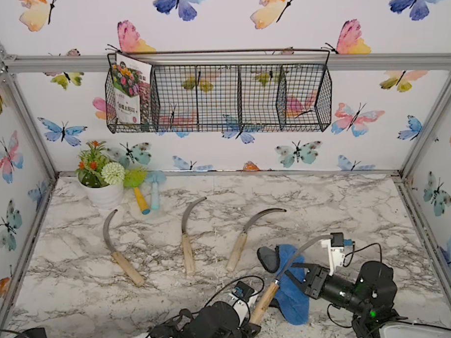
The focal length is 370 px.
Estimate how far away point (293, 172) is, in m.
1.262
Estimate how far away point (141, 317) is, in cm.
92.0
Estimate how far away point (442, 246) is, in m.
1.090
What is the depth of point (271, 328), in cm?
90.3
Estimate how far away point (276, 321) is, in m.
0.914
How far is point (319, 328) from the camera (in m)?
0.906
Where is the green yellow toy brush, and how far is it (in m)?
(134, 179), 1.201 m
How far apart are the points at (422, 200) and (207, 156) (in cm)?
70.5
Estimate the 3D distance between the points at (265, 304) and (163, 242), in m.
0.388
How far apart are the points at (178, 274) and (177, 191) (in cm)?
29.9
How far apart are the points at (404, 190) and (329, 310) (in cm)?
65.1
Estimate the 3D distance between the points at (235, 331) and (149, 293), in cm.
39.8
